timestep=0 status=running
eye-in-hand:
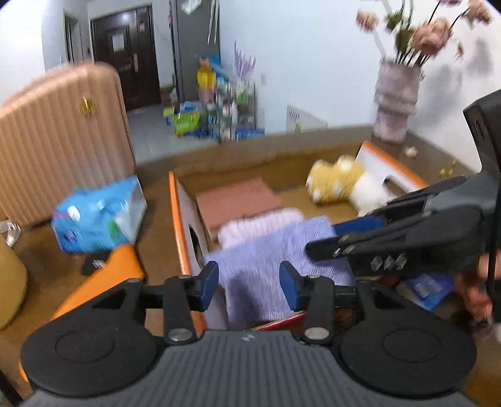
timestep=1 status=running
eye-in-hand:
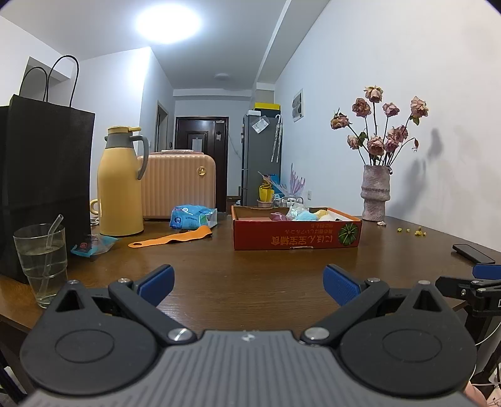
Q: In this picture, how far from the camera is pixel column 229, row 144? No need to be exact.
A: 198 inches
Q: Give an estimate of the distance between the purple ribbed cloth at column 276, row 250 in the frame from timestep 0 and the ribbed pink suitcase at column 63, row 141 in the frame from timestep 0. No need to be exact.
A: 14 inches
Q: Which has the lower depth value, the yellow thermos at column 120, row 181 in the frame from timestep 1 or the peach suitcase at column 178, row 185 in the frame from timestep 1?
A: the yellow thermos
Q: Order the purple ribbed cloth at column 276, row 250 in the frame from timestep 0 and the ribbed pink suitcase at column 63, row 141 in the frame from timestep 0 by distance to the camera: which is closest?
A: the purple ribbed cloth
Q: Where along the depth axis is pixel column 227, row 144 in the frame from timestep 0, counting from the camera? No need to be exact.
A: 21 inches
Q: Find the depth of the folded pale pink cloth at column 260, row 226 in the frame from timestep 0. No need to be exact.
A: 10 inches
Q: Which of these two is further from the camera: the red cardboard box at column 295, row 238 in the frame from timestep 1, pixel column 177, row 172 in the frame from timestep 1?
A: pixel column 177, row 172 in the frame from timestep 1
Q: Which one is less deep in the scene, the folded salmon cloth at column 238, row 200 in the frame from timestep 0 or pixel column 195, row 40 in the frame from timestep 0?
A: the folded salmon cloth at column 238, row 200 in the frame from timestep 0
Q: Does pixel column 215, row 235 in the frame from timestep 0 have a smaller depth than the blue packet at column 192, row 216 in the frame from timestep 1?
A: yes
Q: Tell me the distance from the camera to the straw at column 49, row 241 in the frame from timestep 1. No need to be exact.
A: 9 inches
